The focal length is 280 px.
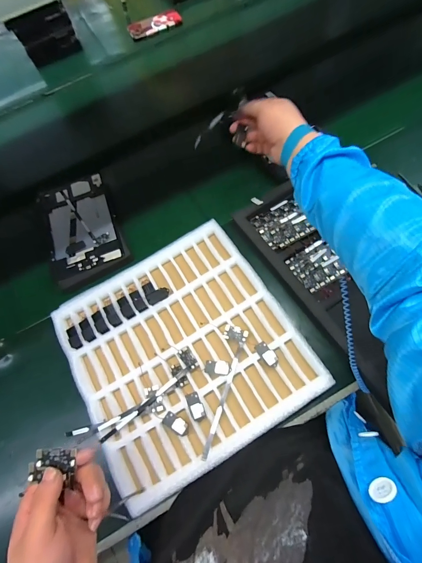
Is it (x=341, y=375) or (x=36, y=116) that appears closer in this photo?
(x=341, y=375)

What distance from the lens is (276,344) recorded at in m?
0.443

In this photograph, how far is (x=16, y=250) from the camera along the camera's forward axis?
0.930 m

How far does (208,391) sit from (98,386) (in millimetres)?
180

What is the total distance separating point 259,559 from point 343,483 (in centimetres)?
9.4

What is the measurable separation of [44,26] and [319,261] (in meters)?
1.049

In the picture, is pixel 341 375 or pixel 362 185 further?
pixel 341 375

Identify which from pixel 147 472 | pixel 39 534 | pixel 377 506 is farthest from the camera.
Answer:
pixel 147 472

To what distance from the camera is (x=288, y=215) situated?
559 millimetres

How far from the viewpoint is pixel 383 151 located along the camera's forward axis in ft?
2.148

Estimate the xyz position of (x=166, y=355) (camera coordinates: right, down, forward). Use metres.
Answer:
(-0.071, 0.120, 0.457)

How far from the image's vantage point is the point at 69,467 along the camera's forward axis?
0.271 metres

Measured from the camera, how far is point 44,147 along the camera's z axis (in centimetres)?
97.3

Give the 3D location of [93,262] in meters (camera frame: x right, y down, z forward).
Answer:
(-0.240, -0.039, 0.578)

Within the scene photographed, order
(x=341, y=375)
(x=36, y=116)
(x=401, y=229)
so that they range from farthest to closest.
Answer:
(x=36, y=116), (x=341, y=375), (x=401, y=229)

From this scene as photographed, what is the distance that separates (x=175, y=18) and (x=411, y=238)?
1031 millimetres

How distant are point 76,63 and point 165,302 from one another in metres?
0.965

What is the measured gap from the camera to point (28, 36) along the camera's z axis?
0.834 meters

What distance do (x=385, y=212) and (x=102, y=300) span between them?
0.450 metres

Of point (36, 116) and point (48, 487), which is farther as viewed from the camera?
point (36, 116)

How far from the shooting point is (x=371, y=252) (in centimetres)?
32.5

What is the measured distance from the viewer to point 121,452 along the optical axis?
1.378 ft

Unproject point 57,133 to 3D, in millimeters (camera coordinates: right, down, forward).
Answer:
(-535, -518, 988)
